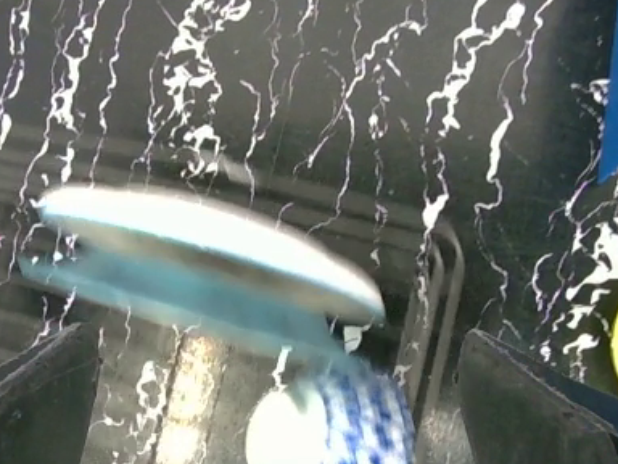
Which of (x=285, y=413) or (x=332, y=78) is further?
(x=332, y=78)

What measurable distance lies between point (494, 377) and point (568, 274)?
1.171ft

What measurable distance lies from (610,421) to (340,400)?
0.260 metres

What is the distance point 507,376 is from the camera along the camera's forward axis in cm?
11.5

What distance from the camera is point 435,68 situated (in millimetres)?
491

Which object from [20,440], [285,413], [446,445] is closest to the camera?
[20,440]

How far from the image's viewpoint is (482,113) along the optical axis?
1.570ft

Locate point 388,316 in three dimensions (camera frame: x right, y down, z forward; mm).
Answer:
(57, 62, 460)

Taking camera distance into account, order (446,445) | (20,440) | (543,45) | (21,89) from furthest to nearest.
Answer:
(21,89) → (543,45) → (446,445) → (20,440)

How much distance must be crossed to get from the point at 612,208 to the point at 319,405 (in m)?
0.260

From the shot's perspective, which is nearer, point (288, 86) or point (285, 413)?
point (285, 413)

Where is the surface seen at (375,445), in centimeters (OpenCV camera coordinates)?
(3.5, 11.1, 32.6)

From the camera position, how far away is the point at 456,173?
473mm

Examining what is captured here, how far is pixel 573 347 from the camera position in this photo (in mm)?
438

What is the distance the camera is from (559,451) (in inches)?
3.70

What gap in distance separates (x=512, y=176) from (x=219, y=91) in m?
0.237

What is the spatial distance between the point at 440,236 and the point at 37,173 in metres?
0.335

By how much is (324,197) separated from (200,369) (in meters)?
0.162

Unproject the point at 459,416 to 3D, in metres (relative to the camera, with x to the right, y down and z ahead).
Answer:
(0.105, 0.129, 0.440)

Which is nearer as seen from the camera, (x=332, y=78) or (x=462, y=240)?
(x=462, y=240)

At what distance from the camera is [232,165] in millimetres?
500

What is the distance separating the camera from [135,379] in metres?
0.479

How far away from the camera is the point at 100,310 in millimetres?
494
